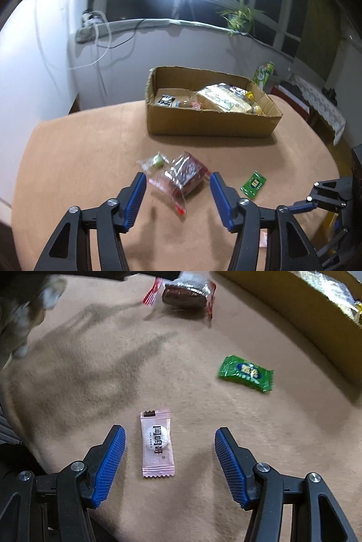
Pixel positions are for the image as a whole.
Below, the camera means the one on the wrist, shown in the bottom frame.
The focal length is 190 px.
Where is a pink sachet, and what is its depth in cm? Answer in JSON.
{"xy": [156, 444], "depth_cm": 12.7}
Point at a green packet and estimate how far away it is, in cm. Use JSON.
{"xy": [245, 372], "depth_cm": 14.7}
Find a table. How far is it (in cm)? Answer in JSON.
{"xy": [91, 379], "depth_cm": 16.5}
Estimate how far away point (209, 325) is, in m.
0.19
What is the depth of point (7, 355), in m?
0.12
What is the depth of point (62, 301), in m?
0.24
